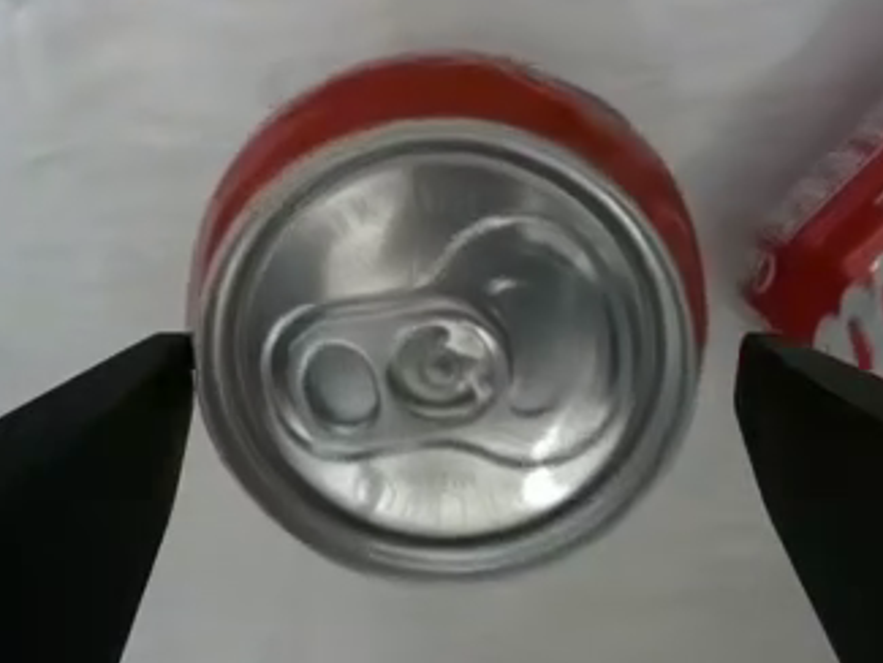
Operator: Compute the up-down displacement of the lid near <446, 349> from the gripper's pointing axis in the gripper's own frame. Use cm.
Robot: Go 0.6 centimeters up.
